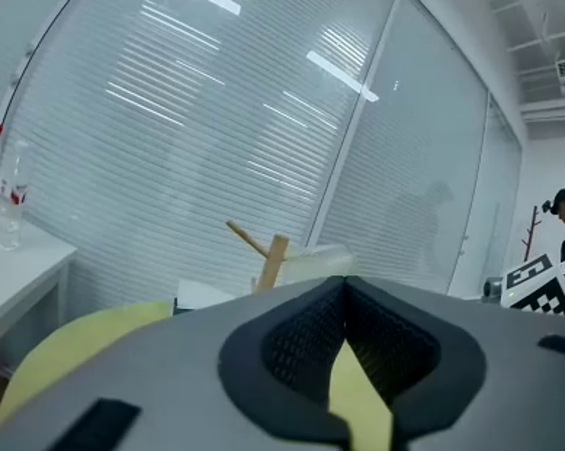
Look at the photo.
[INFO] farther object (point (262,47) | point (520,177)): point (520,177)
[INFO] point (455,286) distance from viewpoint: 120.0 cm
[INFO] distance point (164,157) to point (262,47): 46.0 cm
